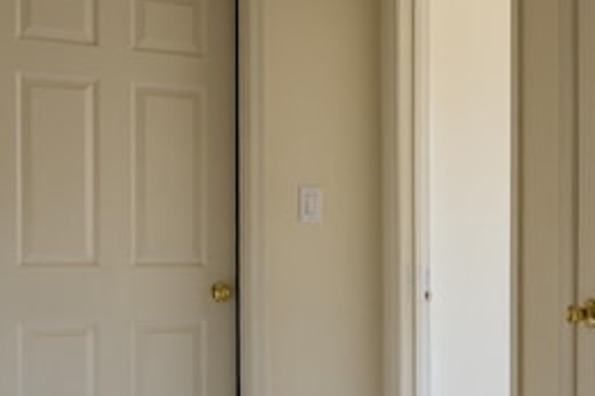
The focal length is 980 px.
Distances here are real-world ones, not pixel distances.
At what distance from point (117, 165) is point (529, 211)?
1.42 metres

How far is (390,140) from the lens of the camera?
3.30 meters

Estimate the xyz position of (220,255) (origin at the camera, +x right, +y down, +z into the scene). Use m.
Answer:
(-0.25, 0.19, 3.35)

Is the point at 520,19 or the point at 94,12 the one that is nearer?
the point at 520,19

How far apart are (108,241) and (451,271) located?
114 centimetres

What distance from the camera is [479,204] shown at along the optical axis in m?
3.47

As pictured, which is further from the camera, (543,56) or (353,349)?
(353,349)

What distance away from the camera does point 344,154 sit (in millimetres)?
3339

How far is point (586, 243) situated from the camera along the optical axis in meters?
2.18

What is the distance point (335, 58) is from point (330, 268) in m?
0.70

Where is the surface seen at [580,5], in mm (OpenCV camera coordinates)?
(654, -449, 2246)

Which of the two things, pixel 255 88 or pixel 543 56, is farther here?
pixel 255 88

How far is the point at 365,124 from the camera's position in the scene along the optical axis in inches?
132

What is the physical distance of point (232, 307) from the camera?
336 cm

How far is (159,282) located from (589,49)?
1.67m

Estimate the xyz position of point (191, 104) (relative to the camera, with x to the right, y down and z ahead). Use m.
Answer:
(-0.34, -0.30, 3.35)

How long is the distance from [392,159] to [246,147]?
0.48 metres

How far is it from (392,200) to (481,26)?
74cm

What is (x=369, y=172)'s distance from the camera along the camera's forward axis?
3.36m

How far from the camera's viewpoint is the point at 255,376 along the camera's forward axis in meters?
3.22

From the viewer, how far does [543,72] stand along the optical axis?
2.38 meters
